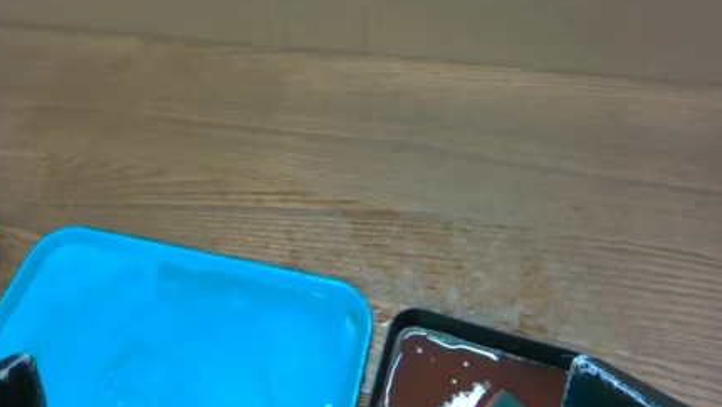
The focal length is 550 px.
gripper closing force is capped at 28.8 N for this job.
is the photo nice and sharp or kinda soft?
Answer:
it's kinda soft and a bit blurry, without much fine detail.
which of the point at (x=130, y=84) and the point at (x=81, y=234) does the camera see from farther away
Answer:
The point at (x=130, y=84).
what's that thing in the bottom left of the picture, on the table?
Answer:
it's a bright blue tray with rounded corners.
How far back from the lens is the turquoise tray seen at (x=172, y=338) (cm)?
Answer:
Roughly 55.9 centimetres.
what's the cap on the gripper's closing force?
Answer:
28.8 N
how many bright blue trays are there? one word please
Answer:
one
